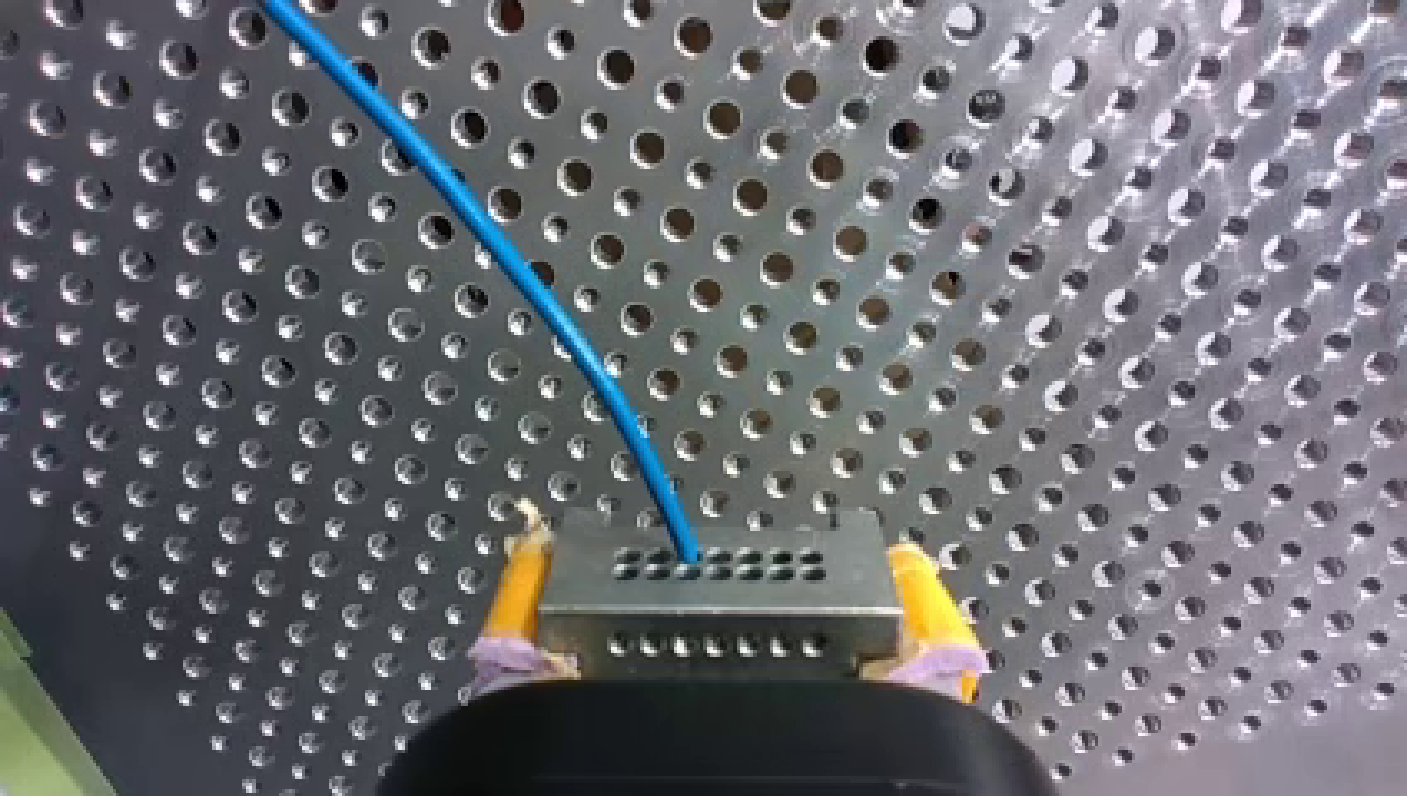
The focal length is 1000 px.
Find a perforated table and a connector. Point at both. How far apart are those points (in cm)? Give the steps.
Perforated table: at (1080, 333), depth ~ 26.4 cm
Connector: at (715, 618), depth ~ 11.2 cm
Offset in the image plane ~ 10.8 cm
Depth offset = 26.4 - 11.2 = 15.2 cm
Straight-line distance = sqrt(offset in the image plane**2 + depth offset**2) = sqrt(10.8**2 + 15.2**2) = 18.6 cm
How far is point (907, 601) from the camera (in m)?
0.12
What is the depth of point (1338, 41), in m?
0.23
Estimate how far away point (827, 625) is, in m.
0.11
